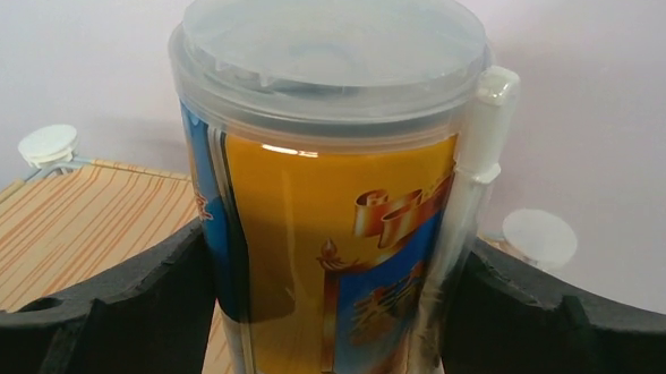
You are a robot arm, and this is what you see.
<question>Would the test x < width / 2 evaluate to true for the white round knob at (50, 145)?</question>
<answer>yes</answer>
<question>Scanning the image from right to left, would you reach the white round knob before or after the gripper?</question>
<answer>after</answer>
